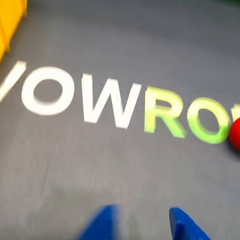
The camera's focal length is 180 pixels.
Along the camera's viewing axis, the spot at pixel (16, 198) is 0.122 metres out.
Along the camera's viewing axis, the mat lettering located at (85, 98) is 0.162 metres out.
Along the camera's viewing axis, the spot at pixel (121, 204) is 0.132 metres out.
